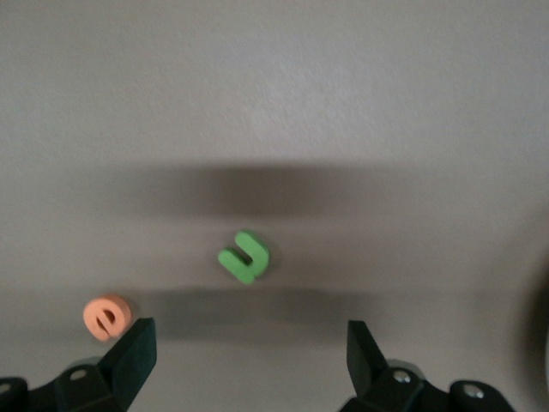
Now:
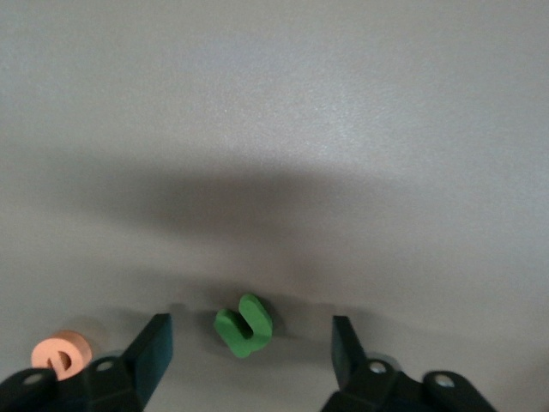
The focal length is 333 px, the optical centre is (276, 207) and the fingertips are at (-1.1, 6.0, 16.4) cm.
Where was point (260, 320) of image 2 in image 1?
[256, 248]
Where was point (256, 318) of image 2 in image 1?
[253, 246]
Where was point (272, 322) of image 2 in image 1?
[268, 249]
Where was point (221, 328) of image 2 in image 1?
[226, 261]
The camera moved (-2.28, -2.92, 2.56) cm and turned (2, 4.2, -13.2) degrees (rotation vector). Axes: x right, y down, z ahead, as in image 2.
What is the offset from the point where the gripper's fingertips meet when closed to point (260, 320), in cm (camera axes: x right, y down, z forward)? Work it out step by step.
Match in image 1: (256, 248)
Lens distortion: small
With the camera's turn undone = (256, 248) rotated by (-2, -4.2, 13.2) degrees = (221, 252)
Shift in y = 252 - 320 = -68 px
Pixels from centre = 252 - 207 = 45 px
Depth = (focal length * move down - pixels from centre * move ahead) / shift = (333 * (-2.92) - 45 * 2.56) / (-68) = (-972.36 - 115.2) / (-68) = -1087.56 / (-68) = 16.0 cm
Right of the camera = (x - centre x) * depth / focal length = (260 - 276) * 16.0 / 333 = -0.8 cm
Down from the camera = (y - centre y) * depth / focal length = (320 - 207) * 16.0 / 333 = 5.4 cm
Offset = (right, down, depth) - fingertips = (-0.8, 5.4, 16.0) - (-1.1, 6.0, 16.4) = (0.3, -0.6, -0.4) cm
If I closed now, would that point be between the fingertips? yes
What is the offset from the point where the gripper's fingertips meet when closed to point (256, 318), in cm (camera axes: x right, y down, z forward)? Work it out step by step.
Match in image 1: (253, 246)
Lens distortion: small
With the camera's turn undone = (253, 246) rotated by (-2, -4.2, 13.2) degrees = (219, 249)
Shift in y = 249 - 318 = -69 px
Pixels from centre = 249 - 207 = 42 px
Depth = (focal length * move down - pixels from centre * move ahead) / shift = (333 * (-2.92) - 42 * 2.56) / (-69) = (-972.36 - 107.52) / (-69) = -1079.88 / (-69) = 15.7 cm
Right of the camera = (x - centre x) * depth / focal length = (256 - 276) * 15.7 / 333 = -0.9 cm
Down from the camera = (y - centre y) * depth / focal length = (318 - 207) * 15.7 / 333 = 5.2 cm
Offset = (right, down, depth) - fingertips = (-0.9, 5.2, 15.7) - (-1.1, 6.0, 16.4) = (0.2, -0.8, -0.7) cm
If I closed now, would that point be between the fingertips? yes
